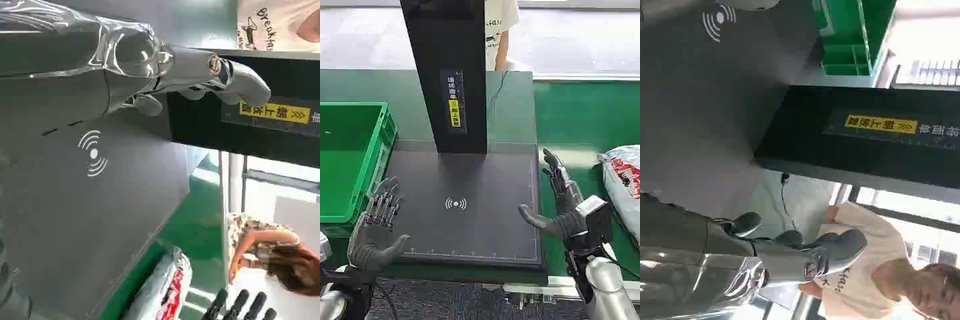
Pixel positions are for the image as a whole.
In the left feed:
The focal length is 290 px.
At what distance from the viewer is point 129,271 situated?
0.452 m

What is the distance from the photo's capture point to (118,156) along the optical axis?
38.2 cm

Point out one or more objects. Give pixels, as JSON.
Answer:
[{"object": "parcel", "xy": [162, 290]}]

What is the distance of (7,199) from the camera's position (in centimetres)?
25.6

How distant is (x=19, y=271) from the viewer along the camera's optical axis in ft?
0.905

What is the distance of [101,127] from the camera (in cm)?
34.6

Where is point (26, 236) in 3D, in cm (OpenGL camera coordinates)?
(-12.0, -7.1, -27.8)

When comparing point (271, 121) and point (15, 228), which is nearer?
point (15, 228)

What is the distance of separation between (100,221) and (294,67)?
0.304 metres

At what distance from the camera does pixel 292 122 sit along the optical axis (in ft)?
1.153

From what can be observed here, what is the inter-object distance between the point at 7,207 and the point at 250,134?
0.302m

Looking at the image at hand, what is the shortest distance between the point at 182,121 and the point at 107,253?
22.7 centimetres

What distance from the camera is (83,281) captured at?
0.357 metres

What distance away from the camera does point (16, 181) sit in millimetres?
260

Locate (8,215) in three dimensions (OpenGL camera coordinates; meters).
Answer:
(-0.126, -0.047, -0.258)

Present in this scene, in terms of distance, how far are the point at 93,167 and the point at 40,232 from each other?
0.294ft
